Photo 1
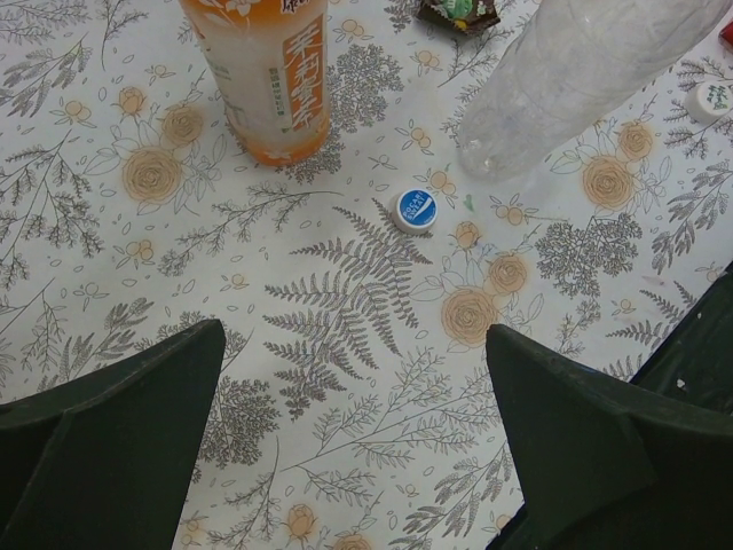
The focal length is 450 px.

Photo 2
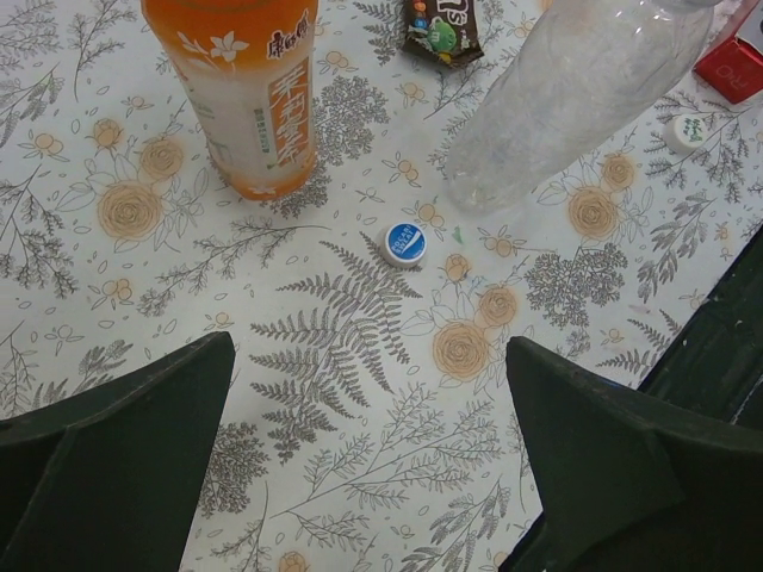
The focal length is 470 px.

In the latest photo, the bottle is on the right.
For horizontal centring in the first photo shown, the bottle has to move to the left.
